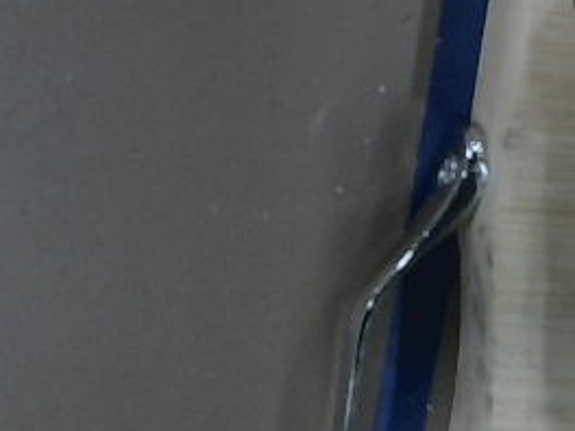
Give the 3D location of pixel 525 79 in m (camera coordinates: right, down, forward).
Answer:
(0.038, -0.022, 0.158)

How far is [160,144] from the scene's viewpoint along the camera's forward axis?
17.0 centimetres

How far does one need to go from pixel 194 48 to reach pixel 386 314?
5.8 centimetres

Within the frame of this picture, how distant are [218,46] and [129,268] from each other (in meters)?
0.040

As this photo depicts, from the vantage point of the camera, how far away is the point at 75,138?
0.551 feet

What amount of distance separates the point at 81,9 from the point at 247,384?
0.071m

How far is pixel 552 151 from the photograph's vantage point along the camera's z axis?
0.532ft

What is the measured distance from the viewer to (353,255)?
180 mm

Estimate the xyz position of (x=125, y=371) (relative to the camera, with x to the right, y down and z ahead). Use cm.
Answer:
(-2.7, 2.7, 18.2)

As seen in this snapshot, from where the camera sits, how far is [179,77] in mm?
167

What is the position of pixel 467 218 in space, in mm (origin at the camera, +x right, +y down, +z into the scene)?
(30, 1, 171)

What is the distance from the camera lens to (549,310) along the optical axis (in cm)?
17.1

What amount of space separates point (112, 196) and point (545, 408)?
0.272ft

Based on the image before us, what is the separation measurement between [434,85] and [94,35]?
5.6 cm

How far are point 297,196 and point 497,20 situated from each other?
0.045 meters

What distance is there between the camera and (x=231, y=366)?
0.184 metres

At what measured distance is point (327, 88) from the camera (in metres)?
0.170

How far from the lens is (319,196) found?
175 millimetres
